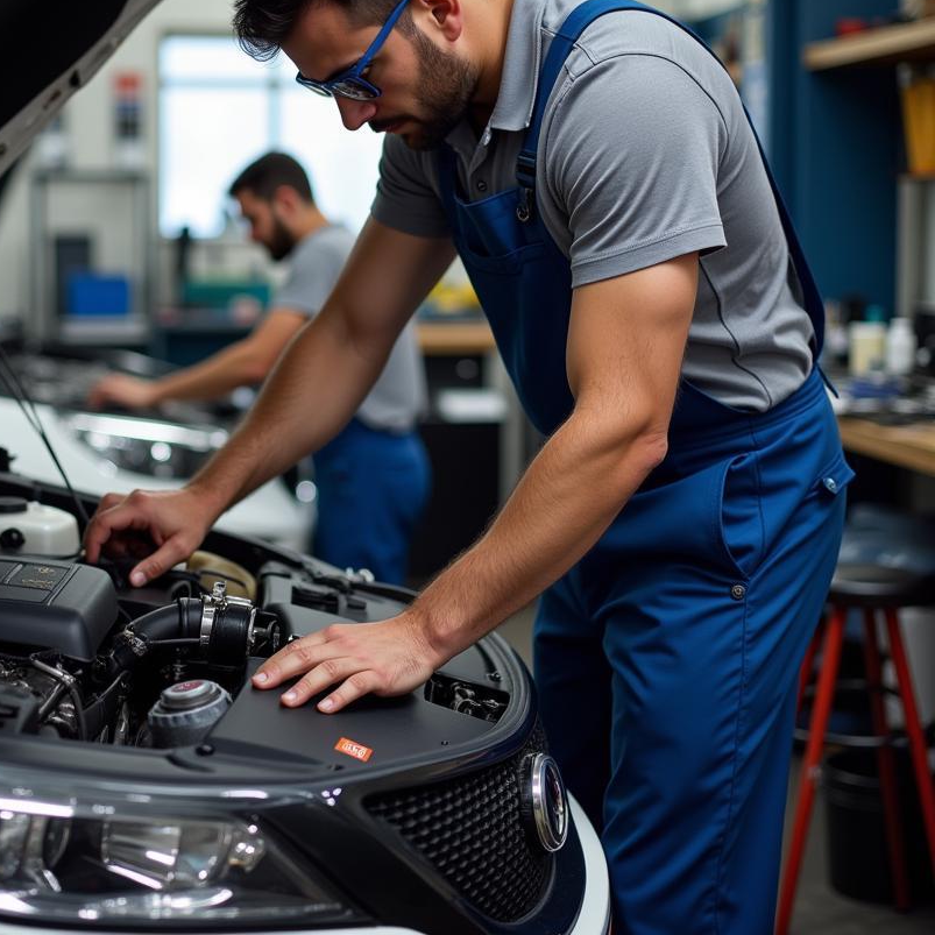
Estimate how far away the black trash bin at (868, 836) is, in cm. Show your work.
Opposite edges: (872, 747), (883, 905)
True size: about 31.7 cm
Size in the image = sqrt((883 - 872)^2 + (905 - 747)^2) = 158 px
Focal length: about 1320 px
Depth = focal length * true size / size in the image = 1320 * 31.7 / 158 = 264.8 cm
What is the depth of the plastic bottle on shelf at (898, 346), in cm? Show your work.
Opposite edges: (900, 317), (900, 376)
True size: about 17.0 cm
Size in the image = 376 - 317 = 59 px
Depth = focal length * true size / size in the image = 1320 * 17.0 / 59 = 380.3 cm
